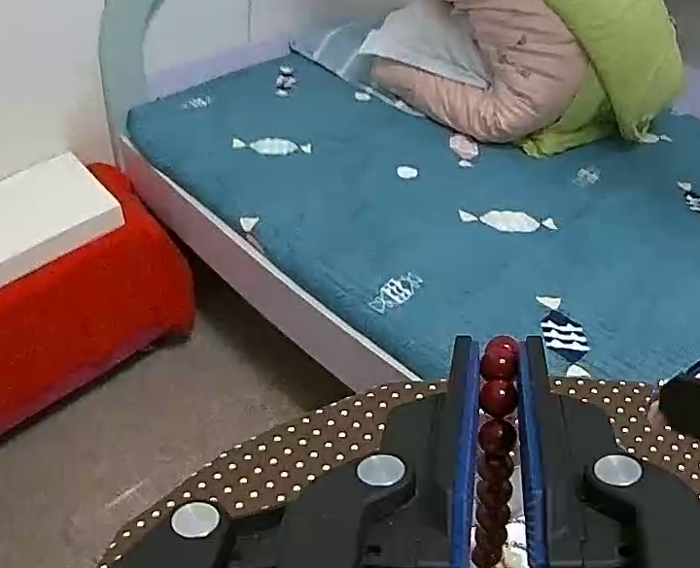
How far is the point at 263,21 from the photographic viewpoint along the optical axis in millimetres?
1452

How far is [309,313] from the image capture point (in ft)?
3.09

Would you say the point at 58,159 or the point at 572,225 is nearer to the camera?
the point at 572,225

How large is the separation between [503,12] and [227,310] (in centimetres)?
92.9

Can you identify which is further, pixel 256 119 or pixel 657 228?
pixel 256 119

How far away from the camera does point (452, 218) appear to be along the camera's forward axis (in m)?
1.03

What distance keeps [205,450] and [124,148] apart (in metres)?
0.68

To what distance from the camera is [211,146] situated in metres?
1.20

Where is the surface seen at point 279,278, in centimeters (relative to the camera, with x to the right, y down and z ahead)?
(-11.5, -0.8, 96.8)

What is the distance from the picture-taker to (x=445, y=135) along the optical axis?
126.2 cm

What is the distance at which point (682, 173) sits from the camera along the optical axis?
1.16 metres

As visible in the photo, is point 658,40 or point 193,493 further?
point 658,40

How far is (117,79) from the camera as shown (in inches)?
48.96

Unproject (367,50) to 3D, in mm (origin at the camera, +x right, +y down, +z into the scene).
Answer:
(28, -538, 1320)

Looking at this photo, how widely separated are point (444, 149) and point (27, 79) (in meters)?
0.94

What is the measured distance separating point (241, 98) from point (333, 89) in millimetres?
230

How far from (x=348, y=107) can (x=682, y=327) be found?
881 millimetres

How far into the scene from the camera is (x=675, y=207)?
1.07 meters

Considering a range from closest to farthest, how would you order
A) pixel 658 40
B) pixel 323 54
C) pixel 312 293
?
pixel 312 293 < pixel 658 40 < pixel 323 54

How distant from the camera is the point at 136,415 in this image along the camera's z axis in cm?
120.0

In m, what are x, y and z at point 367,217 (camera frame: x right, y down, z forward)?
(0.029, -0.114, 1.031)

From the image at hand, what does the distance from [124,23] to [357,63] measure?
0.60 meters

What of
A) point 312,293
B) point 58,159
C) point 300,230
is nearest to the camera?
point 312,293
